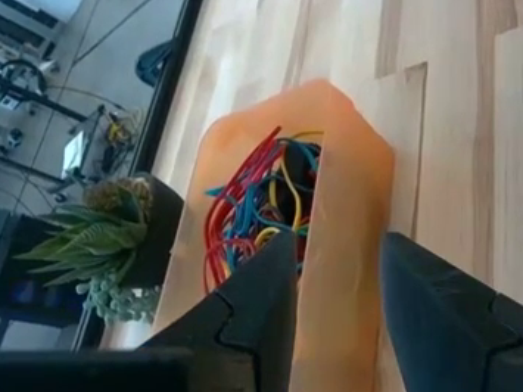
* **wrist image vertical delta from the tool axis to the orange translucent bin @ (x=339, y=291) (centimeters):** down 8.1
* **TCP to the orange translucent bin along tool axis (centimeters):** 10.5
